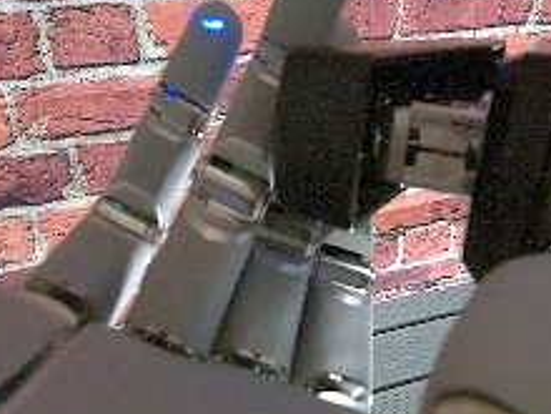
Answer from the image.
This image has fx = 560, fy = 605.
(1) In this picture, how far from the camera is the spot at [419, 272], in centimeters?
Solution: roughly 87.5 cm
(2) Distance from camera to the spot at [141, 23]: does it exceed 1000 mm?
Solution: no
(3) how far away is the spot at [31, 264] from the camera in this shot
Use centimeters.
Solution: roughly 67.3 cm
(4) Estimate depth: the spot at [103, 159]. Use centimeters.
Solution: roughly 63.0 cm
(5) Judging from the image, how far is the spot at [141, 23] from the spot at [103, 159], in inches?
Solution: roughly 5.7 in
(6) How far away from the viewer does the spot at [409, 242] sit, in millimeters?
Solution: roughly 829 mm
